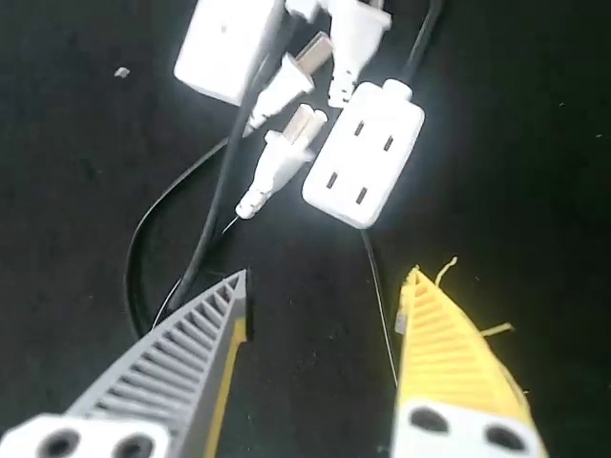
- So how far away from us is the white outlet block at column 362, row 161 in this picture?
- 6.0 inches
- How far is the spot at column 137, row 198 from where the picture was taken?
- 7.9 inches
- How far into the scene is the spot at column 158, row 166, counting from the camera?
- 7.8 inches
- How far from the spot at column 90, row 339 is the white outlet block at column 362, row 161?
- 6.0 inches
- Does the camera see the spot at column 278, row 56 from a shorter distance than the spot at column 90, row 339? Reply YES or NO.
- YES
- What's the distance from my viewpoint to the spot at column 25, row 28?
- 8.5 inches
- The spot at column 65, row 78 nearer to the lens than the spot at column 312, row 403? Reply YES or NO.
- NO
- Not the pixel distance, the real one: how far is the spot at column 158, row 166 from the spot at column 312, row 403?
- 4.8 inches
